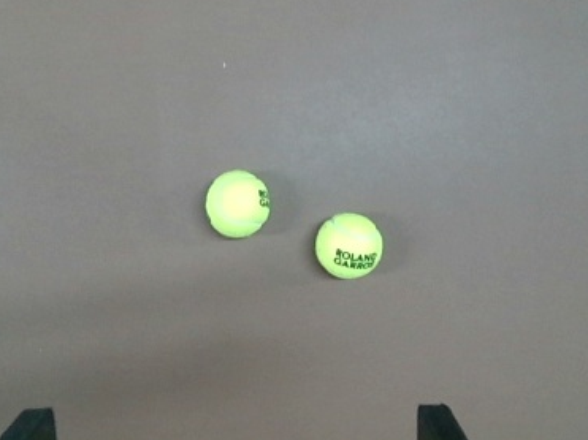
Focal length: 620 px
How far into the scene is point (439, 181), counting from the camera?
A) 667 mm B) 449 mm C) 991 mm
A
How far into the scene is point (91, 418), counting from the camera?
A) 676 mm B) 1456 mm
A
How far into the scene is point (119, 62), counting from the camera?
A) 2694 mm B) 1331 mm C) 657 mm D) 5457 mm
C
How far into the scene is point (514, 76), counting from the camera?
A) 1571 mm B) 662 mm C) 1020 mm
B
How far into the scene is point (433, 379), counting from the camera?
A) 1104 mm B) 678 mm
B
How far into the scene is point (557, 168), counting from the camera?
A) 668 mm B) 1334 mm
A
